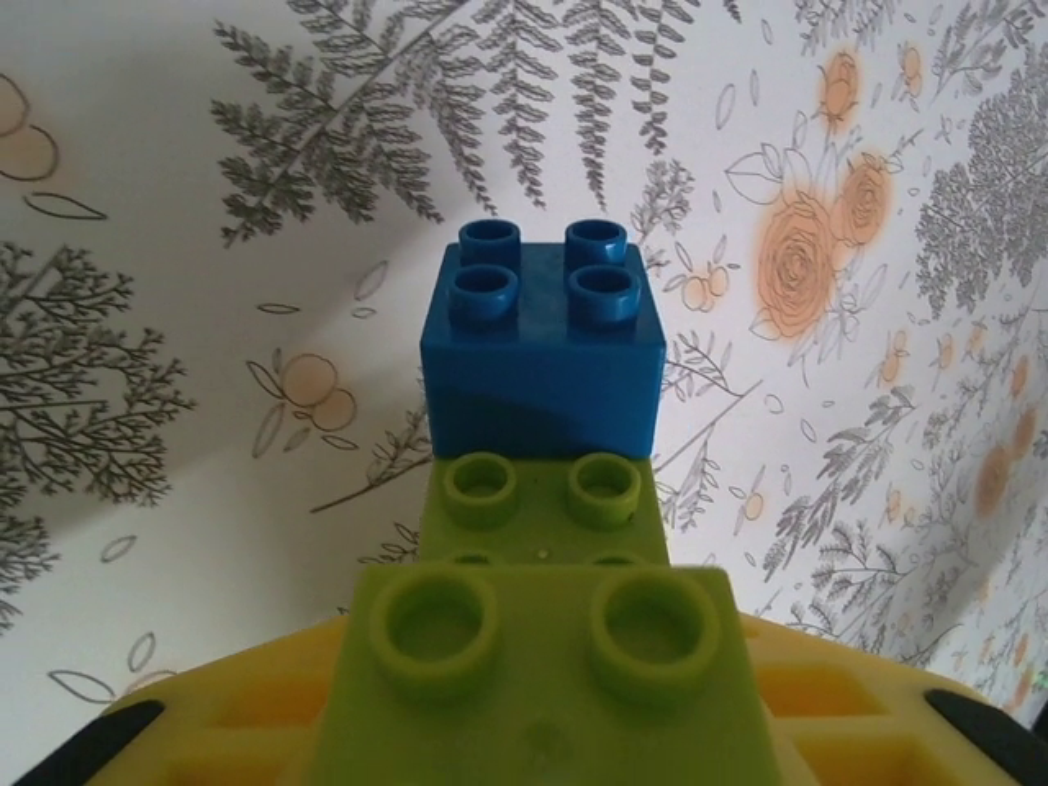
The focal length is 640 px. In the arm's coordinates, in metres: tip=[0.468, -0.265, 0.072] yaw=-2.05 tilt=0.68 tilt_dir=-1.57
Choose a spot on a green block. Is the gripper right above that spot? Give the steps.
Green block: at (549, 541)
Where the gripper would land: (402, 529)
Offset right in the image ≈ -0.006 m (measured parallel to the ground, though from here the point appears right of the landing spot)
Offset up in the image ≈ 0.018 m
Image right, in the arm's axes = (cos(yaw), sin(yaw)) = (cos(-2.05), sin(-2.05)) = (-0.461, -0.887)
Image up, in the arm's axes = (-sin(yaw), cos(yaw)) = (0.887, -0.461)
Move = offset right · image right + offset up · image up = -0.006 · (-0.461, -0.887) + 0.018 · (0.887, -0.461) = (0.019, -0.003) m
Target = tip + move = (0.468, -0.265) + (0.019, -0.003) = (0.487, -0.268) m
Length of the move = √(0.019² + (-0.003)²) = 0.019 m
Lined up (within 0.02 m)? 0.019 < 0.02, so yes
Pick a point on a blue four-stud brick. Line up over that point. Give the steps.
Blue four-stud brick: at (544, 352)
Where the gripper would land: (402, 529)
Offset right in the image ≈ -0.004 m
Offset up in the image ≈ 0.041 m
Image right, in the arm's axes = (cos(yaw), sin(yaw)) = (cos(-2.05), sin(-2.05)) = (-0.461, -0.887)
Image up, in the arm's axes = (-sin(yaw), cos(yaw)) = (0.887, -0.461)
Move = offset right · image right + offset up · image up = -0.004 · (-0.461, -0.887) + 0.041 · (0.887, -0.461) = (0.038, -0.015) m
Target = tip + move = (0.468, -0.265) + (0.038, -0.015) = (0.506, -0.280) m
Length of the move = √(0.038² + (-0.015)²) = 0.041 m
Already lined up (within 0.02 m)? 0.041 ≥ 0.02, so no
